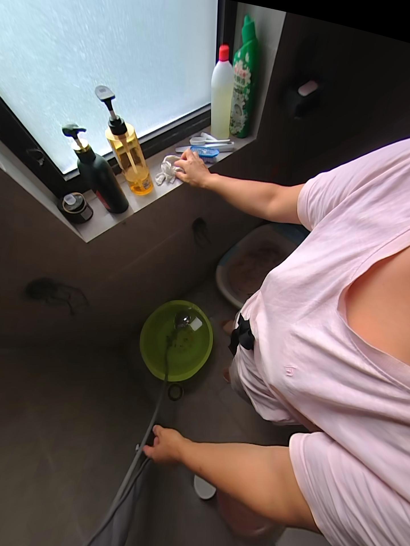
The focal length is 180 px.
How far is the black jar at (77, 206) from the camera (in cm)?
48.8
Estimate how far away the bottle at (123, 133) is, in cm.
45.5
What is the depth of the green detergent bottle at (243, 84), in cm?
54.4
